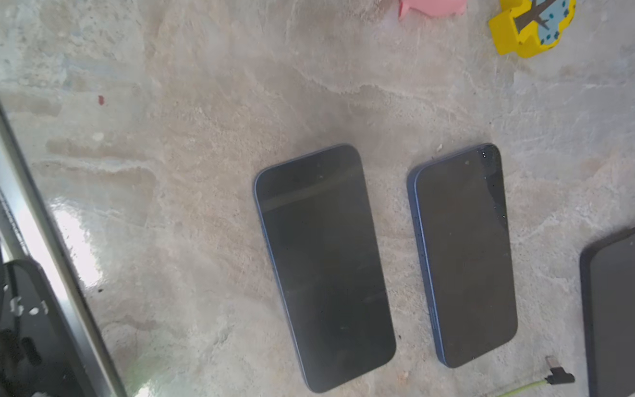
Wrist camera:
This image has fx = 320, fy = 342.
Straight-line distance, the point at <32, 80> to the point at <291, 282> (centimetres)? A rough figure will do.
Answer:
17 cm.
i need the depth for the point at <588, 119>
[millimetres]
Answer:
288 mm.
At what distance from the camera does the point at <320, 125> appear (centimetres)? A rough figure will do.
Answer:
21 cm.
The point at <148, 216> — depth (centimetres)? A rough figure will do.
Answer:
17 cm.
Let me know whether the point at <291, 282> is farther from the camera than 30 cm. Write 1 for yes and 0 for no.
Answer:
0
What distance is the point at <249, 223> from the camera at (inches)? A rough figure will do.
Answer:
8 in.
